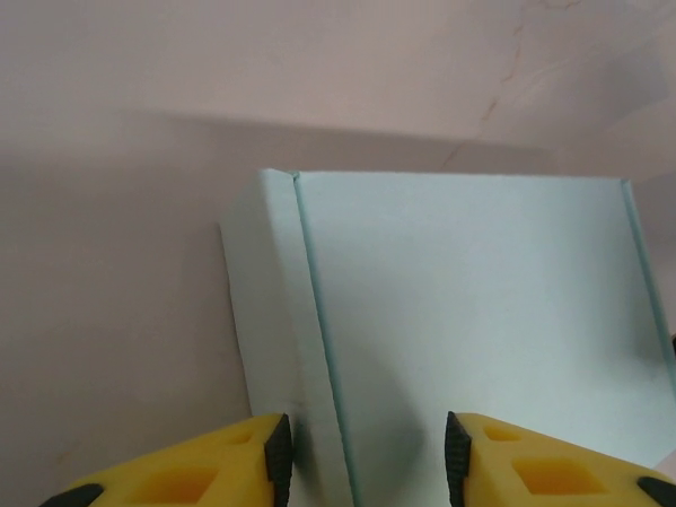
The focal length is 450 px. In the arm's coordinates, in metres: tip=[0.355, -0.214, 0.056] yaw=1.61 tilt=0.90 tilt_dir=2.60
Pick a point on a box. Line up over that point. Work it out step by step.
Box: at (473, 328)
Where the gripper would land: (369, 435)
Offset right in the image ≈ 0.032 m
Offset up in the image ≈ 0.025 m
Image right, in the arm's axes = (cos(yaw), sin(yaw)) = (cos(1.61), sin(1.61)) = (-0.039, 0.999)
Image up, in the arm's axes = (-sin(yaw), cos(yaw)) = (-0.999, -0.039)
Move = offset right * image right + offset up * image up = 0.032 * (-0.039, 0.999) + 0.025 * (-0.999, -0.039) = (-0.026, 0.031) m
Goal = tip + move = (0.355, -0.214) + (-0.026, 0.031) = (0.329, -0.183) m
Length of the move = sqrt((-0.026)^2 + 0.031^2) = 0.040 m
Lined up already (within 0.02 m)? 0.040 >= 0.02, so no
